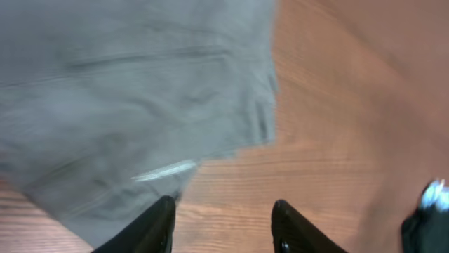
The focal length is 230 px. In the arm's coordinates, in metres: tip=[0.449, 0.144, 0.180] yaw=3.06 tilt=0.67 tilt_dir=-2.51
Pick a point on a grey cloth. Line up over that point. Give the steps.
Grey cloth: pixel (178, 76)
Where the gripper would land: (151, 159)
Gap right in the image ≈ 0.020 m
Gap up in the image ≈ 0.075 m
Image right, in the arm's axes = (cos(yaw), sin(yaw)) = (cos(3.06), sin(3.06)) = (-0.997, 0.082)
Image up, in the arm's axes = (-sin(yaw), cos(yaw)) = (-0.082, -0.997)
Move = gap right × image right + gap up × image up = 0.020 × (-0.997, 0.082) + 0.075 × (-0.082, -0.997) = (-0.026, -0.073) m
New position = tip + move = (0.449, 0.144) + (-0.026, -0.073) = (0.423, 0.071) m
Length of the move = √((-0.026)² + (-0.073)²) = 0.077 m
Lined up already (within 0.02 m)? 0.077 ≥ 0.02, so no
